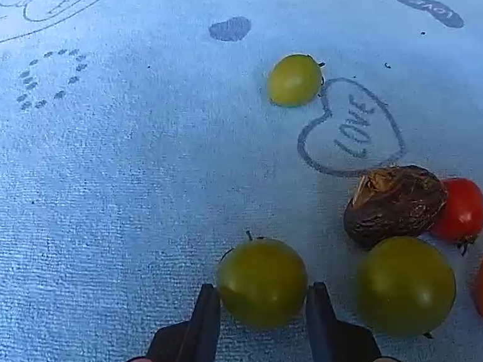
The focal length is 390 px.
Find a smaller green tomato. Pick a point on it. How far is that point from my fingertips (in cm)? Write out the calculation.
Where the fingertips would meet: at (262, 297), depth ≈ 13.1 cm
Smaller green tomato: at (296, 80), depth ≈ 19.4 cm
Ahead = object depth - fingertip depth = 19.4 - 13.1 = 6.3 cm
Right of the fingertips ≈ 1.7 cm
Down from the fingertips ≈ -9.5 cm
Distance = √(ahead² + right² + down²) = √(6.3² + 1.7² + (-9.5)²) = 11.5 cm
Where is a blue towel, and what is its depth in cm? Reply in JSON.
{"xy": [17, 222], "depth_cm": 14.3}
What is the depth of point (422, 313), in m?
0.111
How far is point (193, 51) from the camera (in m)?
0.237
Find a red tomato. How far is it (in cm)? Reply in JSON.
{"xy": [460, 210], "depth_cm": 14.2}
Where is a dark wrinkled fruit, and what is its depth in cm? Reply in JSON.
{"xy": [394, 206], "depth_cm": 13.3}
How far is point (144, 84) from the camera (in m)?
0.210
